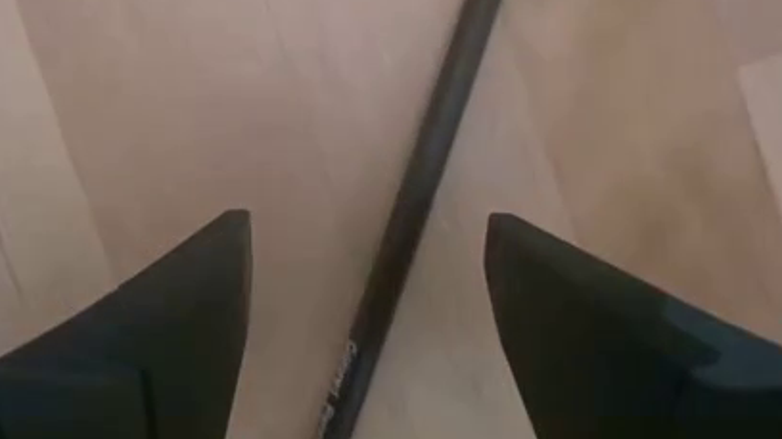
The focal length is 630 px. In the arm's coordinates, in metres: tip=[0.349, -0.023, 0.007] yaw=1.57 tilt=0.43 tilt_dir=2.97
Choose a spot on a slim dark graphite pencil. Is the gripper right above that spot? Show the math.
Slim dark graphite pencil: pixel (443, 148)
Where the gripper would land: (361, 241)
Gap right in the picture ≈ 0.017 m
Gap up in the picture ≈ 0.019 m
Picture right, in the arm's axes = (cos(yaw), sin(yaw)) = (cos(1.57), sin(1.57)) = (0.001, 1.000)
Picture up, in the arm's axes = (-sin(yaw), cos(yaw)) = (-1.000, 0.001)
Move = gap right × picture right + gap up × picture up = 0.017 × (0.001, 1.000) + 0.019 × (-1.000, 0.001) = (-0.019, 0.017) m
New position = tip + move = (0.349, -0.023) + (-0.019, 0.017) = (0.330, -0.006) m
Length of the move = √((-0.019)² + 0.017²) = 0.025 m
Lined up (within 0.02 m)? 0.025 ≥ 0.02, so no
